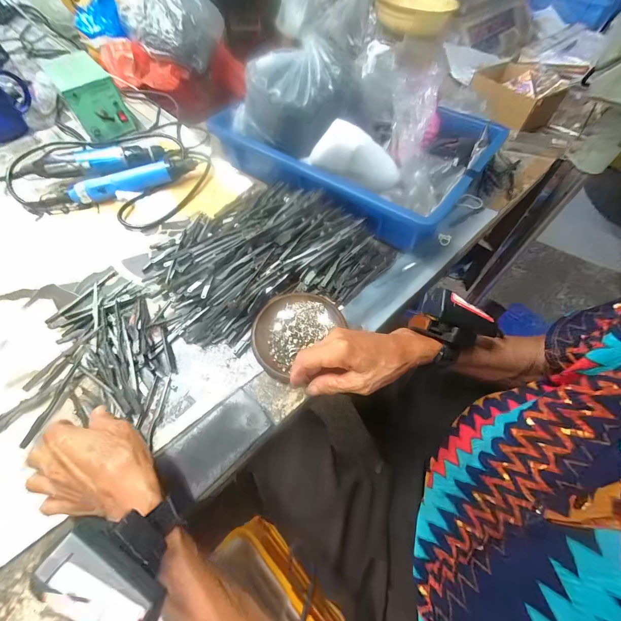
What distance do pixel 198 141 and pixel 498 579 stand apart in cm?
75.3

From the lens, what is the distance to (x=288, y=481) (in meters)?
0.360

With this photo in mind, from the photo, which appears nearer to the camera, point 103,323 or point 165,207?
point 103,323

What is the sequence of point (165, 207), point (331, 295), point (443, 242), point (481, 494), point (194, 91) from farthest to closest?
1. point (194, 91)
2. point (165, 207)
3. point (443, 242)
4. point (331, 295)
5. point (481, 494)

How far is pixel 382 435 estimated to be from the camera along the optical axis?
0.397 m

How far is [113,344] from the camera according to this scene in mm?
363

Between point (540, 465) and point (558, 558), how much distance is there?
0.218 feet

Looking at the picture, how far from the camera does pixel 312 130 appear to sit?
0.450 metres

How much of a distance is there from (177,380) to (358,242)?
0.295 m

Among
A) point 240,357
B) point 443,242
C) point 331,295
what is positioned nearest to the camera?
point 240,357

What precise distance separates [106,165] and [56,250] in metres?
0.174

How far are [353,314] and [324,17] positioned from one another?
0.666 m

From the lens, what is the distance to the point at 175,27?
2.214 ft

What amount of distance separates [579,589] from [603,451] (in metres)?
0.079

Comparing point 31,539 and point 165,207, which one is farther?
point 165,207

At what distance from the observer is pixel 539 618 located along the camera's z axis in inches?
6.94

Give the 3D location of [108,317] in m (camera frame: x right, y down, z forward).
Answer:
(-0.259, 0.009, 0.381)

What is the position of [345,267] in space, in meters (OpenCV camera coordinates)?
(0.048, -0.060, 0.409)

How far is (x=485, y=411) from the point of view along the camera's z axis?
0.308 m

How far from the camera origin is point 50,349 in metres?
0.371

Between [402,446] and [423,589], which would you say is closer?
[423,589]

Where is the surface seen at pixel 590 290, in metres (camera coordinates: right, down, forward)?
(1.080, -0.075, 1.145)

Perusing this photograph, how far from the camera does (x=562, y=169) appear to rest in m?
0.563
